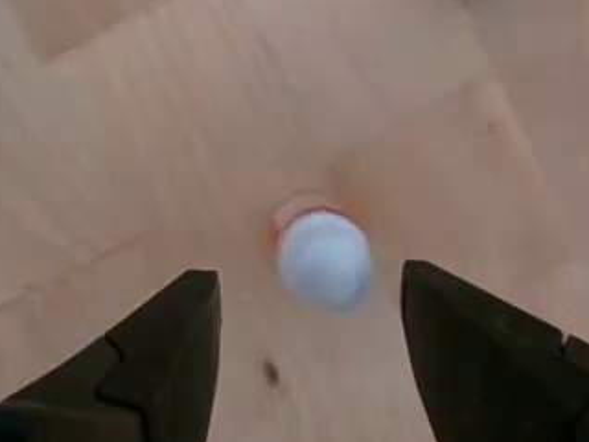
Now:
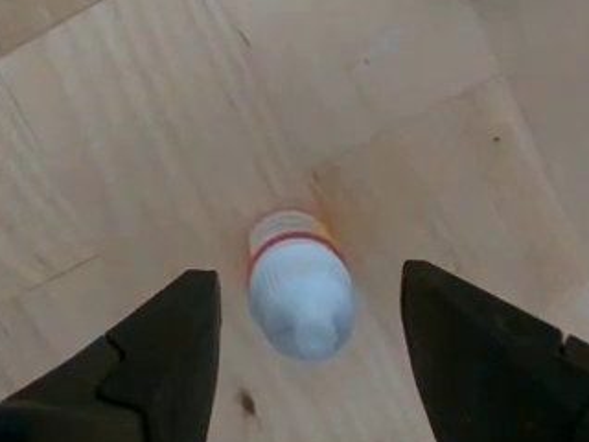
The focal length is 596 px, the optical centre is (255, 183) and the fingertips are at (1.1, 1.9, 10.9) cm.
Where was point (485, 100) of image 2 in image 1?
[479, 95]
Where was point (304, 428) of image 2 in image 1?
[324, 394]
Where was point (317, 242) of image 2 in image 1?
[336, 215]
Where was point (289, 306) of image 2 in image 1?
[313, 276]
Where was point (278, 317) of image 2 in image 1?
[302, 287]
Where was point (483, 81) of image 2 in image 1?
[477, 79]
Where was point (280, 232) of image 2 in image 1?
[302, 210]
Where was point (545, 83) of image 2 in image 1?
[532, 80]
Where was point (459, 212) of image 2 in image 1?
[459, 195]
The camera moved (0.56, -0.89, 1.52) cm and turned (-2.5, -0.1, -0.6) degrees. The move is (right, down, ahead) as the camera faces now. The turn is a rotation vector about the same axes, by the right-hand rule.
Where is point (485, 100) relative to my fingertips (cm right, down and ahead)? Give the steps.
In image 1: (479, 95)
Lens distortion: small
Corrected for the turn = (479, 95) rotated by (2.5, 0.1, 0.6) degrees = (483, 71)
Shift in y = 71 - 100 = -29 px
Pixels from centre = 71 - 183 = -112 px
Depth = (focal length * move down - pixels from centre * move ahead) / shift = (596 * (-0.89) - (-112) * 1.52) / (-29) = (-530.44 - (-170.24)) / (-29) = -360.2 / (-29) = 12.4 cm
Right of the camera = (x - centre x) * depth / focal length = (485 - 255) * 12.4 / 596 = 4.8 cm
Down from the camera = (y - centre y) * depth / focal length = (100 - 183) * 12.4 / 596 = -1.7 cm
Offset = (right, down, depth) - fingertips = (4.8, -1.7, 12.4) - (1.1, 1.9, 10.9) = (3.7, -3.6, 1.5) cm
Would the fingertips close on that exact spot? no
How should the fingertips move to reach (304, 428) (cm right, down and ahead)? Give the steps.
In image 1: (324, 394)
Lens distortion: small
Corrected for the turn = (324, 394) rotated by (2.5, 0.1, 0.6) degrees = (322, 366)
Shift in y = 366 - 428 = -62 px
Pixels from centre = 366 - 183 = 183 px
Depth = (focal length * move down - pixels from centre * move ahead) / shift = (596 * (-0.89) - 183 * 1.52) / (-62) = (-530.44 - 278.16) / (-62) = -808.6 / (-62) = 13.0 cm
Right of the camera = (x - centre x) * depth / focal length = (304 - 255) * 13.0 / 596 = 1.1 cm
Down from the camera = (y - centre y) * depth / focal length = (428 - 183) * 13.0 / 596 = 5.3 cm
Offset = (right, down, depth) - fingertips = (1.1, 5.3, 13.0) - (1.1, 1.9, 10.9) = (0.0, 3.4, 2.1) cm
Would the fingertips close on that exact spot? no
